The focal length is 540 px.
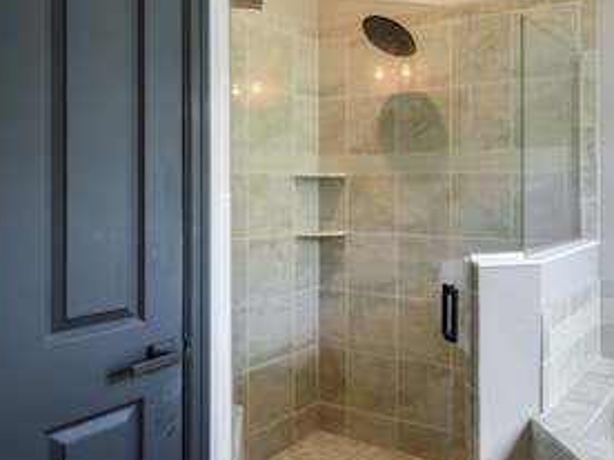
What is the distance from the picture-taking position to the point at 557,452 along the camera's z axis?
1.53 meters

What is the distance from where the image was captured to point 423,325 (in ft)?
8.41

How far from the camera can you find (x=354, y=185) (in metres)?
2.73

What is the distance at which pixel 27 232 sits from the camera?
118 cm

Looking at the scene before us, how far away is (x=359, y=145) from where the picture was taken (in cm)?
267

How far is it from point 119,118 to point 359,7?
1642 millimetres

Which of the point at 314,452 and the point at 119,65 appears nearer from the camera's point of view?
the point at 119,65

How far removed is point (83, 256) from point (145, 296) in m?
0.17

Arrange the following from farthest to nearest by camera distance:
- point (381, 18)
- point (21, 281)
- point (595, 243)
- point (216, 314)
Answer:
point (381, 18) → point (595, 243) → point (216, 314) → point (21, 281)

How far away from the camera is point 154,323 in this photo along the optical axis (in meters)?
1.37

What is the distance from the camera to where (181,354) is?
1.42 m

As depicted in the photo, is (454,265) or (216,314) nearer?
(216,314)

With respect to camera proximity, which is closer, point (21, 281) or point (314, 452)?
point (21, 281)

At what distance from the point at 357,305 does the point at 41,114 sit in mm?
1881

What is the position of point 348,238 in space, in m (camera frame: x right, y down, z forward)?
(0.24, 0.04, 2.79)

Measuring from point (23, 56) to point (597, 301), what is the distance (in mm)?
2040

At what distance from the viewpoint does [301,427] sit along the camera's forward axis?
2.86 m

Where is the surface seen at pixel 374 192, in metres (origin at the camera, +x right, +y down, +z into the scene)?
(0.36, -0.19, 2.67)

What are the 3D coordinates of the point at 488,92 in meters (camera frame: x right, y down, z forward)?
(0.82, -0.62, 2.28)

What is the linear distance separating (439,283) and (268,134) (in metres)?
1.05

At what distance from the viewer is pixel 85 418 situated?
1.28m

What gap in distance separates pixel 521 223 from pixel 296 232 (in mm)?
1158

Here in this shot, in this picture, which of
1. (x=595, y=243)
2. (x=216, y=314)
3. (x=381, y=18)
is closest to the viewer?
(x=216, y=314)
